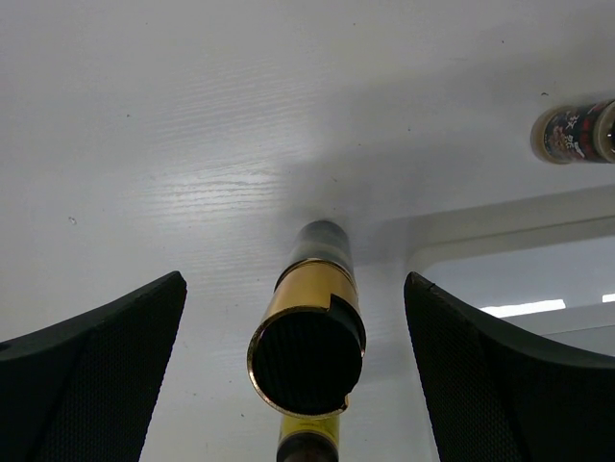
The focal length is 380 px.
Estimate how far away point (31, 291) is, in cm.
31.8
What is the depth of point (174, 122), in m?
0.282
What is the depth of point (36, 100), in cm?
28.5
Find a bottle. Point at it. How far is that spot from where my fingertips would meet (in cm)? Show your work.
Where the fingertips would meet: pixel (292, 276), depth ~ 14.9 cm
Bottle: pixel (569, 134), depth ~ 23.0 cm
Ahead = object depth - fingertip depth = 23.0 - 14.9 = 8.1 cm
Right of the fingertips ~ 16.7 cm
Down from the fingertips ~ -7.8 cm
Total distance = sqrt(ahead**2 + right**2 + down**2) = sqrt(8.1**2 + 16.7**2 + (-7.8)**2) = 20.1 cm
